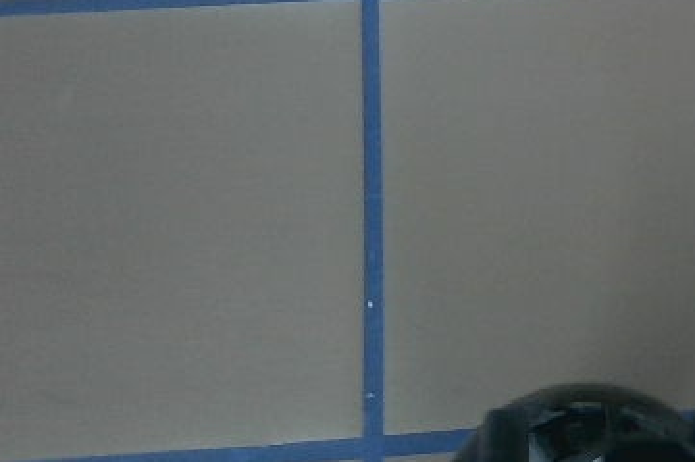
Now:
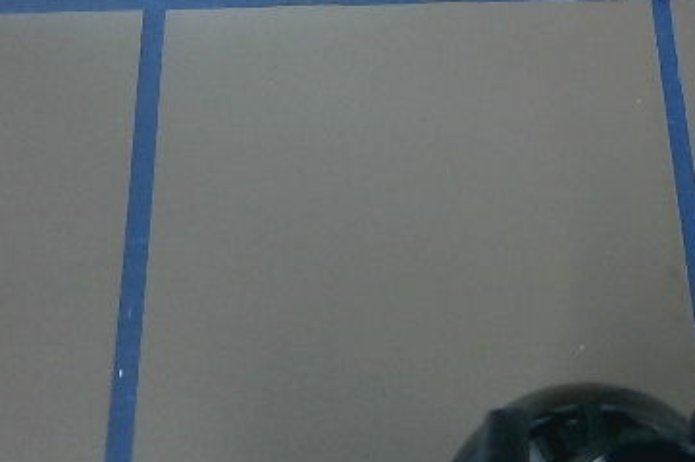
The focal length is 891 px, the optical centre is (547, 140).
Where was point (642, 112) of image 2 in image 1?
out of view
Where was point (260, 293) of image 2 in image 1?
[477, 239]
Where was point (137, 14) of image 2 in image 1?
[355, 3]
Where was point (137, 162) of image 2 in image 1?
[367, 130]
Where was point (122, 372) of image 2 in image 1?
[371, 303]
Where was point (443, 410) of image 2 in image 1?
[633, 337]
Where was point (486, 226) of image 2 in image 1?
[660, 183]
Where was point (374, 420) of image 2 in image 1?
[576, 344]
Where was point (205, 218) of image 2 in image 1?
[426, 176]
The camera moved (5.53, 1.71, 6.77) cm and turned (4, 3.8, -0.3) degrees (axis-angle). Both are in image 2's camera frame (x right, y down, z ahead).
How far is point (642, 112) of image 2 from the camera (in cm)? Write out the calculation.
Match in image 1: out of view, so can't triangulate
Depth by eye ≈ 42.7 cm
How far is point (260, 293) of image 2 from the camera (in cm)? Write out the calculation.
Match in image 1: (477, 239)
Lens distortion: small
Without the rotation = (477, 239) rotated by (-4, -3.8, 0.3) degrees = (415, 303)
Parallax in x = 415 − 260 = 155 px
Pixels from centre = 415 − 547 = -132 px
Depth = (focal length × move right − pixels from centre × move ahead) / parallax = (891 × 5.53 − (-132) × 6.77) / 155 = (4927.23 − (-893.64)) / 155 = 5820.87 / 155 = 37.6 cm
